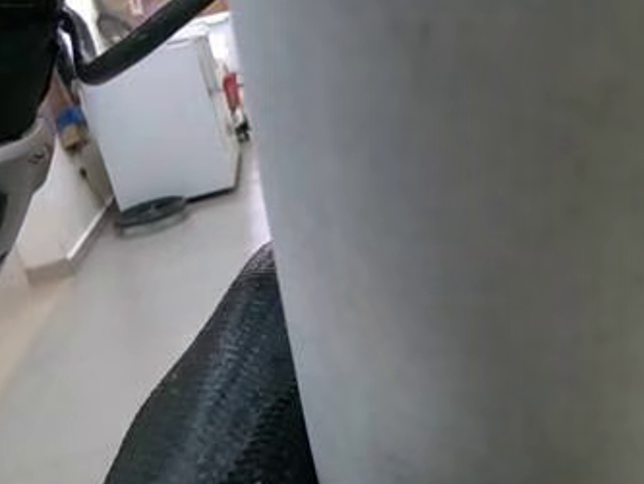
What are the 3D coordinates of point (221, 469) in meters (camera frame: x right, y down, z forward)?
(-0.007, 0.016, 0.060)

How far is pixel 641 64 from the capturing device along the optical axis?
1.60 inches

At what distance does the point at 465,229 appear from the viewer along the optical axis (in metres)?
0.050

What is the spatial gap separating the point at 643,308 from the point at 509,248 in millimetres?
10

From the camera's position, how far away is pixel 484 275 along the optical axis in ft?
0.167

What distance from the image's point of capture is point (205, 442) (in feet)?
0.199

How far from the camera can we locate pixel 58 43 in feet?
0.678

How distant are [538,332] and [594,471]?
0.40 inches

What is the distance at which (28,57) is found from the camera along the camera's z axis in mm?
192

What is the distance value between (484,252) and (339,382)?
0.014 m

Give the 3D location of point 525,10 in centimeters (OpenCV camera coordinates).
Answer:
(1.1, -1.2, 4.0)

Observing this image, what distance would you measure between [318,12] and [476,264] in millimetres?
19

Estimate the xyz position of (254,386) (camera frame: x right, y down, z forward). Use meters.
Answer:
(-0.005, 0.011, 0.064)

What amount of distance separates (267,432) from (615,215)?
0.031 metres

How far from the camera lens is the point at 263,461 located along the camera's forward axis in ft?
0.200

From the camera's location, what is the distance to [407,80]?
0.045m

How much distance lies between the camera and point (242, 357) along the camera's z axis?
66 mm

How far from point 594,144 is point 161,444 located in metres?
0.038
